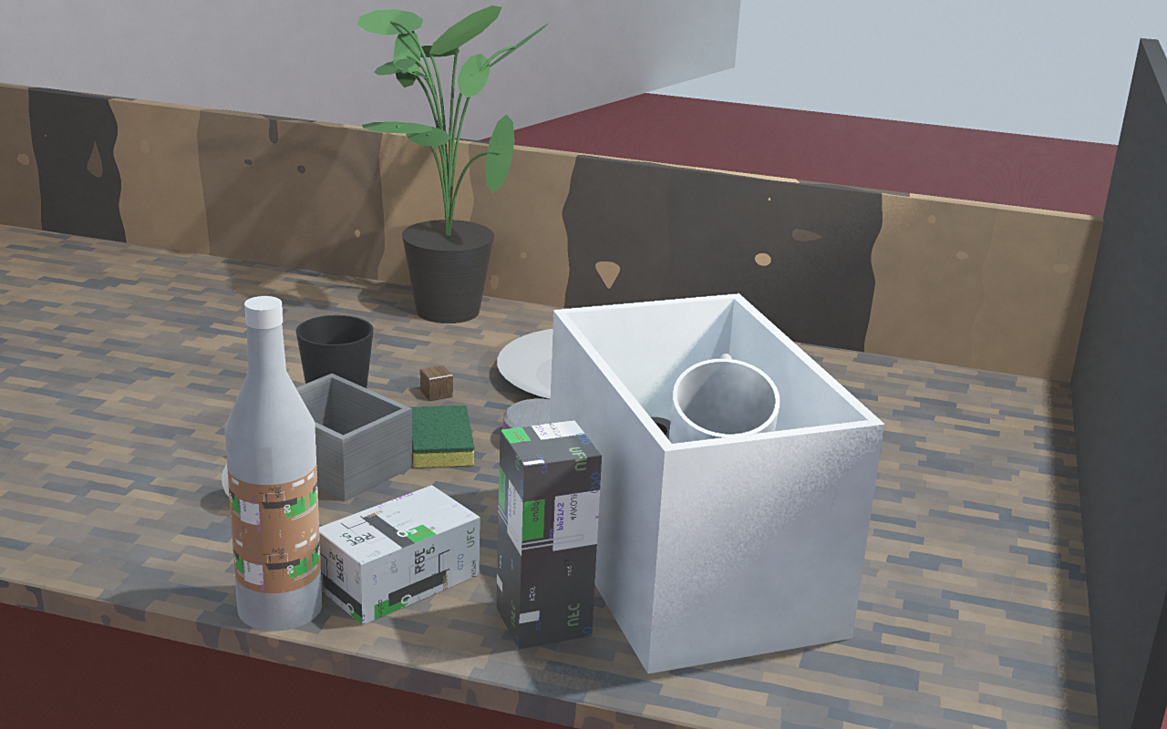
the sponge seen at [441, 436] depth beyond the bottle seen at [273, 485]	0.36m
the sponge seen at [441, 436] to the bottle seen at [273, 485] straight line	0.37m
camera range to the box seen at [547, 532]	1.21m
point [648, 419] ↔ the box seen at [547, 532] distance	0.13m
